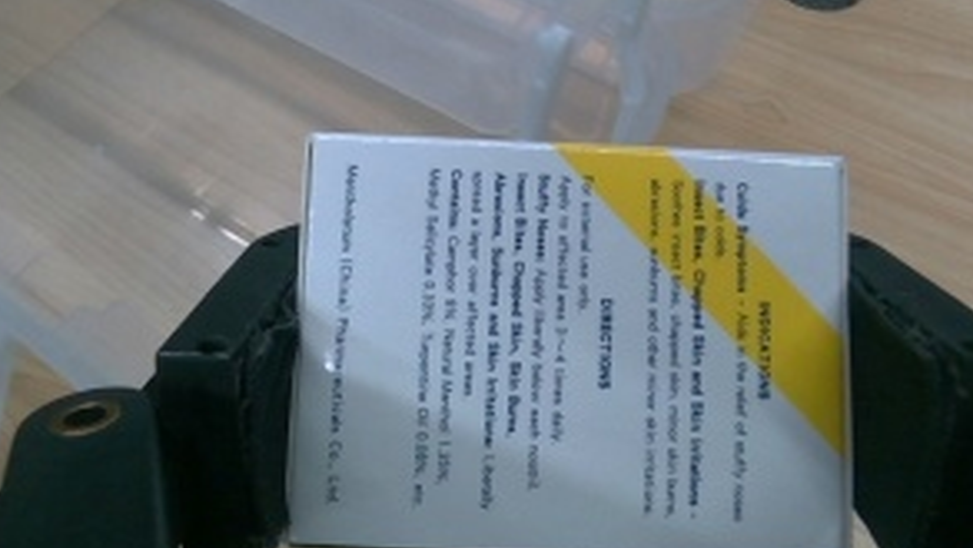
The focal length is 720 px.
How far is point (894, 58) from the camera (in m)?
0.35
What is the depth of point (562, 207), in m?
0.08
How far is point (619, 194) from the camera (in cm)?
7.7
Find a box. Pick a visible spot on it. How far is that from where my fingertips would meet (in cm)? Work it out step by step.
Where the fingertips would meet: at (547, 264), depth ≈ 11.2 cm
Box: at (572, 370), depth ≈ 7.5 cm
Ahead = object depth - fingertip depth = 7.5 - 11.2 = -3.7 cm
Right of the fingertips ≈ 0.0 cm
Down from the fingertips ≈ 0.9 cm
Total distance = √(ahead² + right² + down²) = √((-3.7)² + 0.0² + 0.9²) = 3.8 cm
